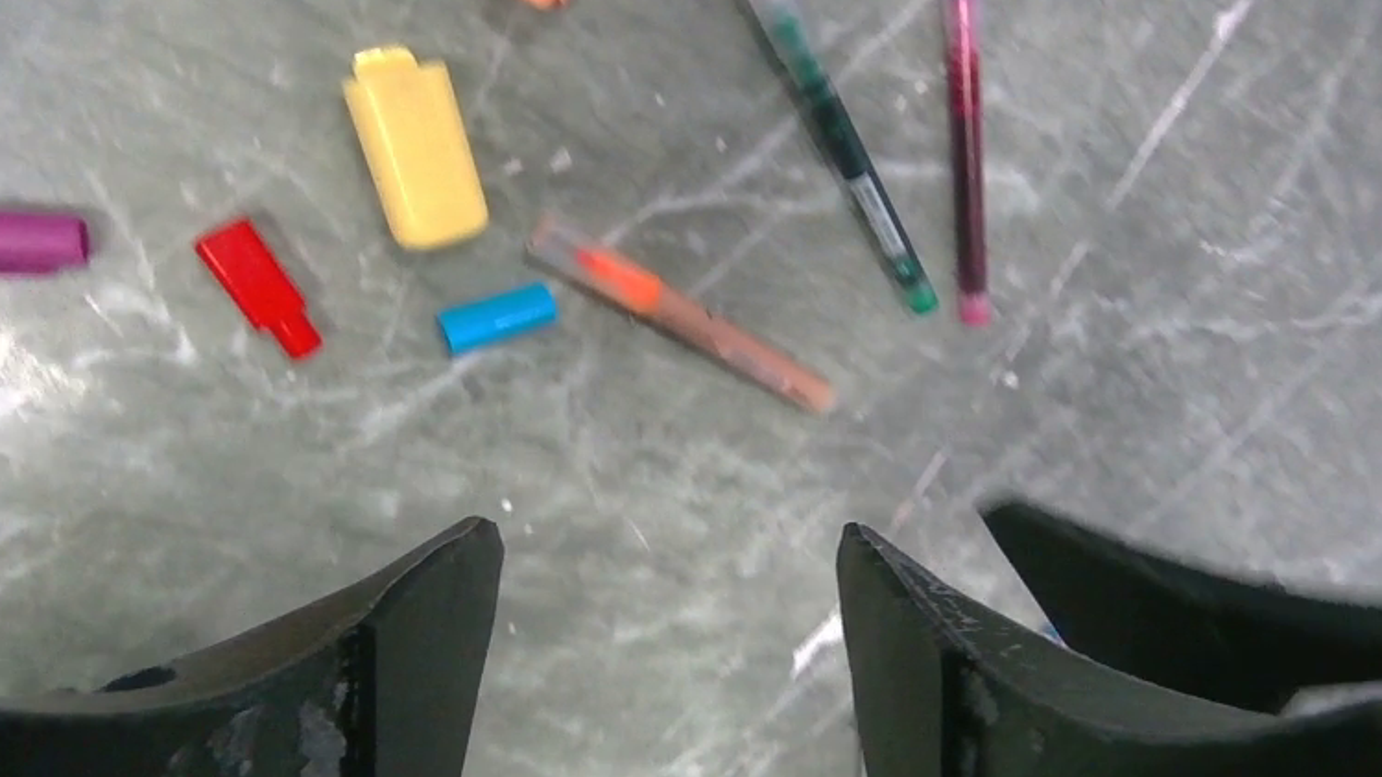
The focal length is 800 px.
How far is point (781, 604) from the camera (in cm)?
31.2
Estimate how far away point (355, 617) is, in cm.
9.4
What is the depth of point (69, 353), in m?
0.181
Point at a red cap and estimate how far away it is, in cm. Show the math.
Position in the image: (233, 251)
Endpoints: (218, 230), (306, 355)
Apparent span = sqrt((306 - 218)**2 + (355 - 230)**2) = 153 px
Actual span ~ 3.4 cm
Depth = focal length * actual span / apparent span = 800 * 3.4 / 153 = 17.8 cm
